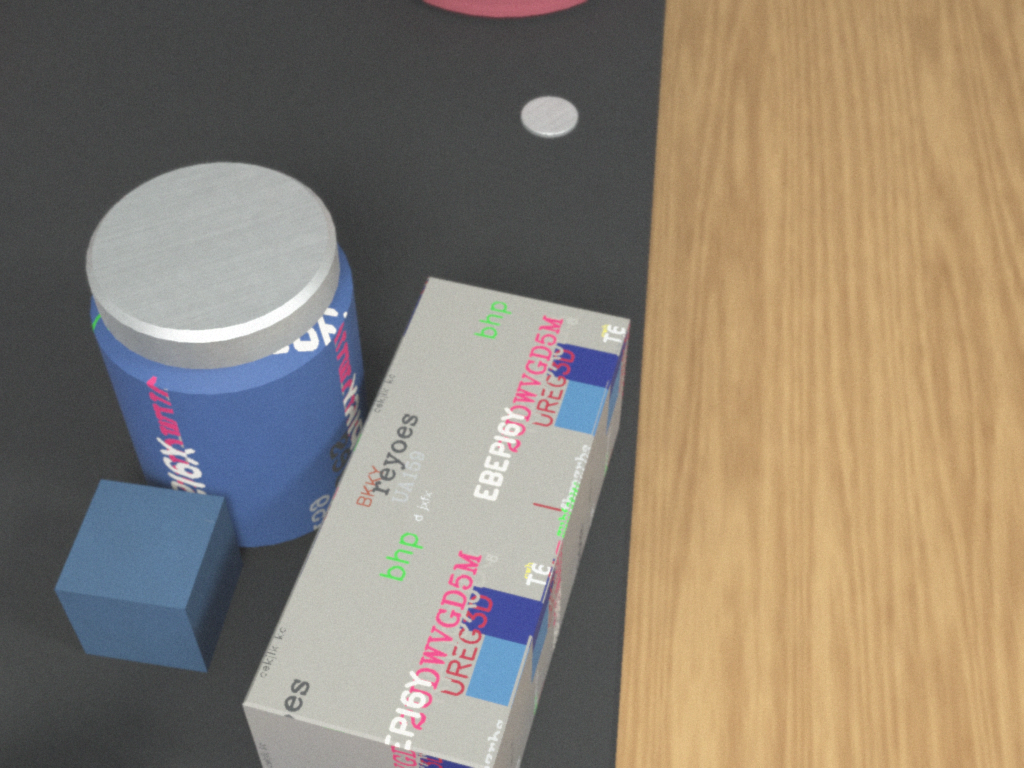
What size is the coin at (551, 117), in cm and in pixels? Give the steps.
True size ≈ 2.2 cm
Edge pixels: (521, 117), (577, 117)
Size in pixels = 577 − 521 = 56 px
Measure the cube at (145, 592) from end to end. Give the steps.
True size ≈ 5.1 cm
Edge pixels: (135, 660), (162, 488)
Size in pixels = √((162 − 135)² + (660 − 488)²) = 174 px
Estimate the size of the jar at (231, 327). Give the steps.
True size ≈ 11.5 cm
Edge pixels: (176, 170), (303, 533)
Size in pixels = √((303 − 176)² + (533 − 170)²) = 385 px
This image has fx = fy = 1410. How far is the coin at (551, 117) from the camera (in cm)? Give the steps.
Distance = focal length × true size / size in pixels = 1410 × 2.2 / 56 = 55.4 cm
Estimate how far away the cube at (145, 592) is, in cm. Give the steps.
Distance = focal length × true size / size in pixels = 1410 × 5.1 / 174 = 41.3 cm
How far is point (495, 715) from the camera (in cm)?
34.5
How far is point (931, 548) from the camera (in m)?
1.280
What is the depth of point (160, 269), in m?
0.375
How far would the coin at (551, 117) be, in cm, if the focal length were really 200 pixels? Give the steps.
Distance = focal length × true size / size in pixels = 200 × 2.2 / 56 = 7.9 cm
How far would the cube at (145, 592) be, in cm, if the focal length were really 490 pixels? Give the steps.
Distance = focal length × true size / size in pixels = 490 × 5.1 / 174 = 14.4 cm
